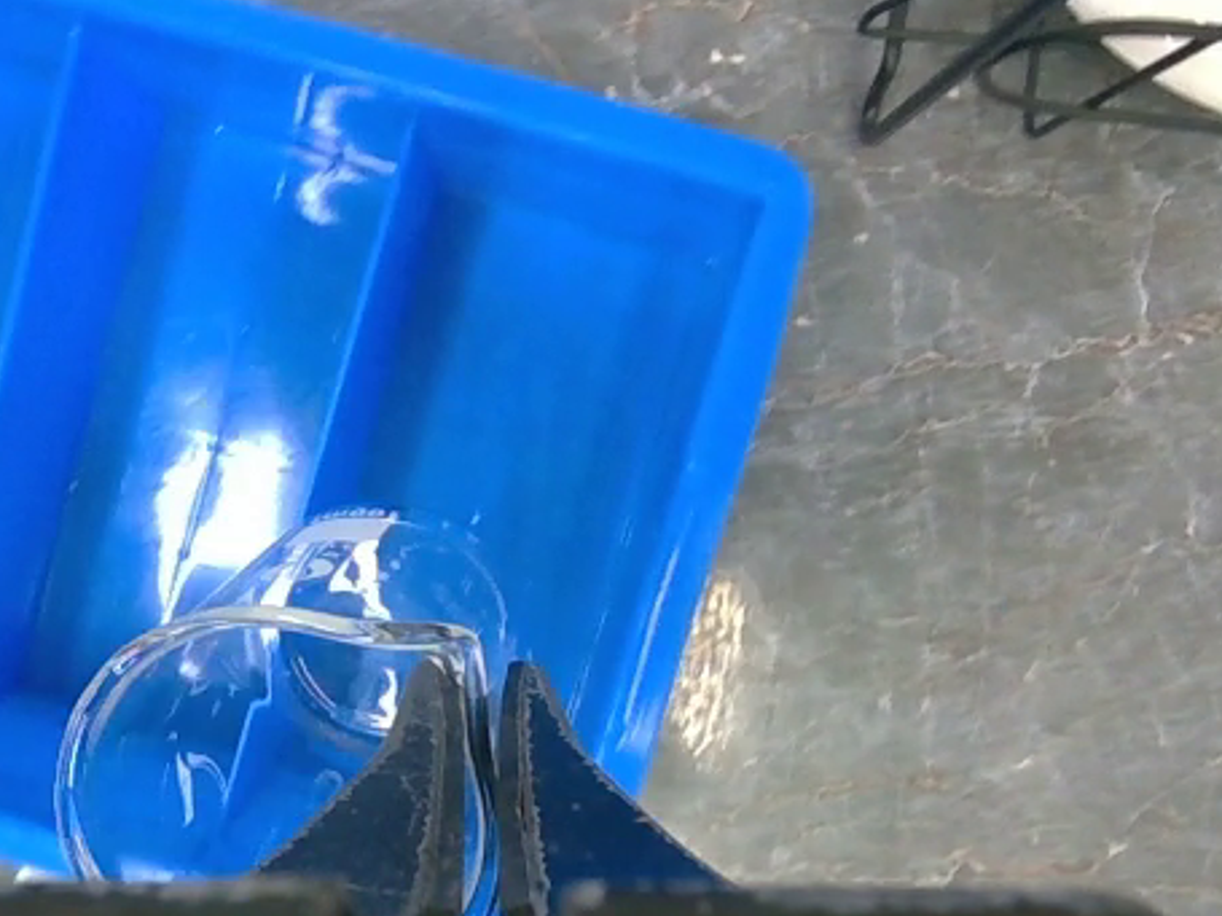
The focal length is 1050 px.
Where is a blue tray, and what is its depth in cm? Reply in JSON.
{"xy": [68, 269], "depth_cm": 26.8}
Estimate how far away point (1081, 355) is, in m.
0.300
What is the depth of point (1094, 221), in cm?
29.7
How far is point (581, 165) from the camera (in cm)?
23.5
